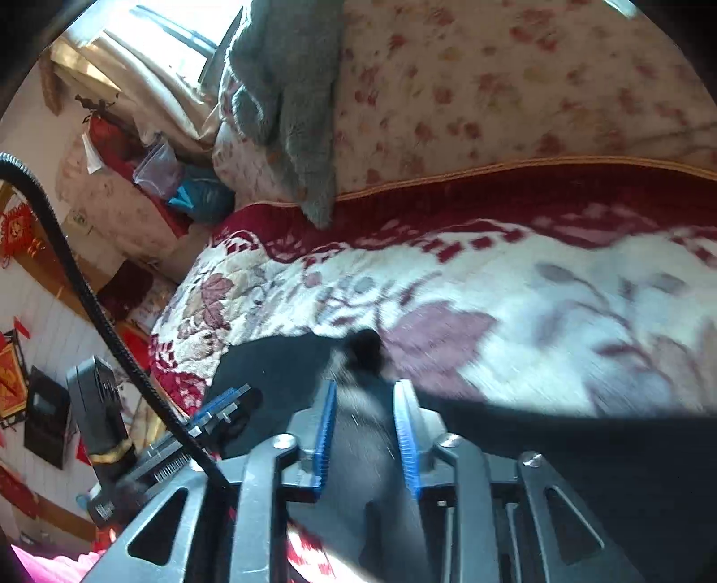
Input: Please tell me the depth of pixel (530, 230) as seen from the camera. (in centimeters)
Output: 20.1 centimeters
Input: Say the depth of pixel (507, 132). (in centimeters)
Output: 21.5 centimeters
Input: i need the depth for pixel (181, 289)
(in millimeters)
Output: 665 millimeters
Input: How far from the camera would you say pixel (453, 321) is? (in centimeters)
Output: 19.2 centimeters
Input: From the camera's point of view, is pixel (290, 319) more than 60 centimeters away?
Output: no
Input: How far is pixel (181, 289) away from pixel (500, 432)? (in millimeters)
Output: 809 millimeters
